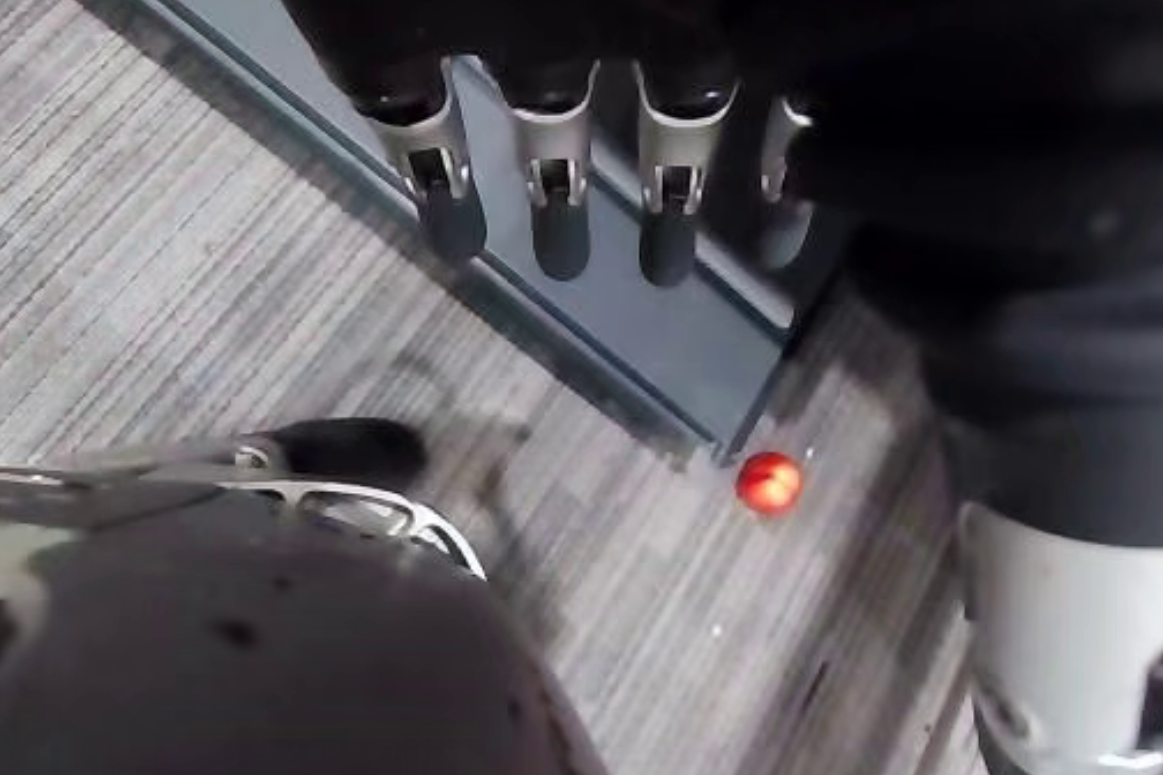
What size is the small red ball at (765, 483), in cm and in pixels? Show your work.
Physical size ≈ 4.7 cm
Endpoints: (737, 483), (801, 483)
Size in pixels = 801 − 737 = 64 px
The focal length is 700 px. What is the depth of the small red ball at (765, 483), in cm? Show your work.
Depth = focal length × physical size / size in pixels = 700 × 4.7 / 64 = 51.4 cm
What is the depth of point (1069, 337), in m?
0.060
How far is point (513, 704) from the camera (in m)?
0.100
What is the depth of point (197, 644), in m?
0.072
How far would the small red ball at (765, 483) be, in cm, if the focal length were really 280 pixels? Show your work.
Depth = focal length × physical size / size in pixels = 280 × 4.7 / 64 = 20.6 cm
